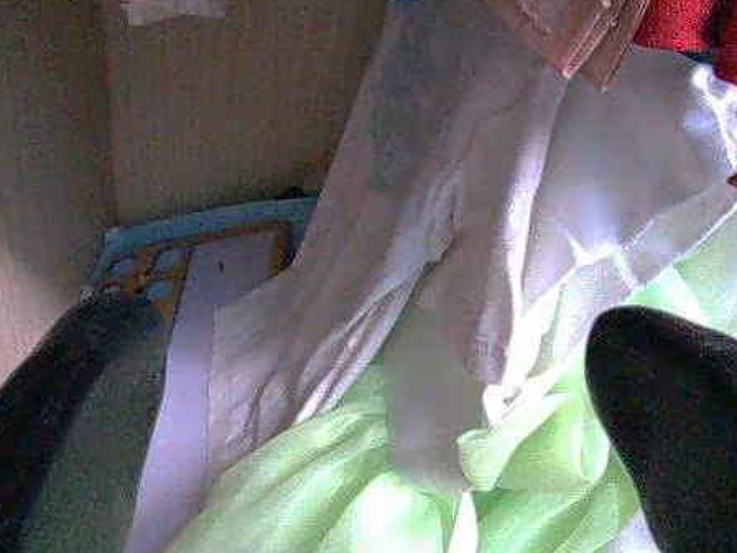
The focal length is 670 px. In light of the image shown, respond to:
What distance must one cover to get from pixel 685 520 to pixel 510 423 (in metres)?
0.210

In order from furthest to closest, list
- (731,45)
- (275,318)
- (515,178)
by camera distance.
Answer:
(275,318), (515,178), (731,45)

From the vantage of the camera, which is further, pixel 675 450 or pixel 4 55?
pixel 4 55

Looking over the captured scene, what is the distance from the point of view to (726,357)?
77 millimetres

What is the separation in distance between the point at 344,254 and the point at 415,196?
0.422ft

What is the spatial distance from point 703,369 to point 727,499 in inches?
0.56

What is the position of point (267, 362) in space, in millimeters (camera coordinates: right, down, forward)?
(-78, 66, 511)

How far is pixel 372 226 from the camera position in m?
0.416

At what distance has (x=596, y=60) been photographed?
0.584 ft

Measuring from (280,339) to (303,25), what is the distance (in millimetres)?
271

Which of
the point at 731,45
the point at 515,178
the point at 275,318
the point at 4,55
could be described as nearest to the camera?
the point at 731,45

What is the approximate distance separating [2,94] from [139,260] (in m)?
0.258

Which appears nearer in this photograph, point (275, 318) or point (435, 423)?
point (435, 423)

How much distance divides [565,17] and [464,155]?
0.117 metres

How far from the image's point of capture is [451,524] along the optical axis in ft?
1.071

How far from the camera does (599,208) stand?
0.256 meters

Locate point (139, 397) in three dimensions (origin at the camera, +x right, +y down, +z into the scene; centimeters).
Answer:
(-3.0, 1.6, 8.6)

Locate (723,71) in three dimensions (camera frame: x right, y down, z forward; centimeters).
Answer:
(8.5, -4.9, 16.5)

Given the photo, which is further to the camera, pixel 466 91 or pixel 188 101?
pixel 188 101

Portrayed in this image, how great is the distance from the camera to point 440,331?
32.0 centimetres

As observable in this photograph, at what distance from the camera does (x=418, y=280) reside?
341 millimetres

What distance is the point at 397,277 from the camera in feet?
1.153

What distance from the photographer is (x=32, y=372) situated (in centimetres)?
7.2
